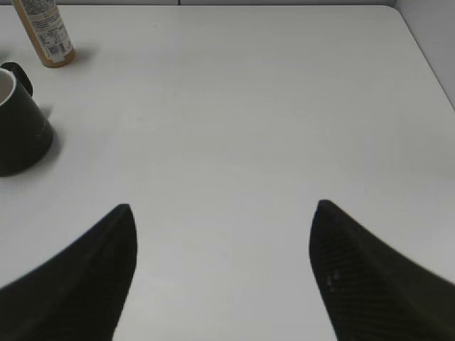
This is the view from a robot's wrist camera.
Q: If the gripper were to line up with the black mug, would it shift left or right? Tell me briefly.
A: The black mug is positioned to the gripper's left.
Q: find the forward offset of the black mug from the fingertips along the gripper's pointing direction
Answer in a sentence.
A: Moving straight along its axis, the tool tip reaches the level of the black mug after 25.9 centimeters.
